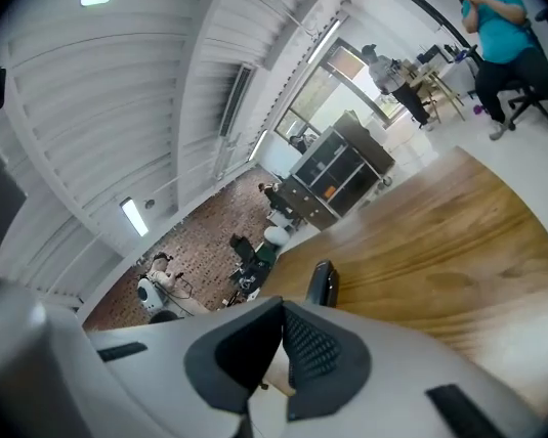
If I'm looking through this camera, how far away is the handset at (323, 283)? 30.1 centimetres.
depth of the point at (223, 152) 312.7 centimetres.
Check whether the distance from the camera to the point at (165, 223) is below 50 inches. No.
